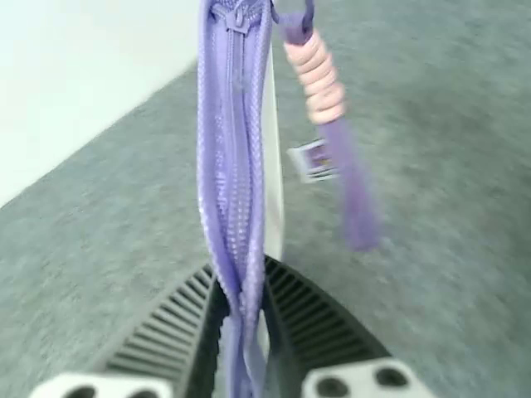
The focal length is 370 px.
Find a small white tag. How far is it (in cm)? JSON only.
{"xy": [310, 157], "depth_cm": 37.9}
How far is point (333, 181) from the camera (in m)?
0.352
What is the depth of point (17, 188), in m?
0.469
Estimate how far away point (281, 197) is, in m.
0.355
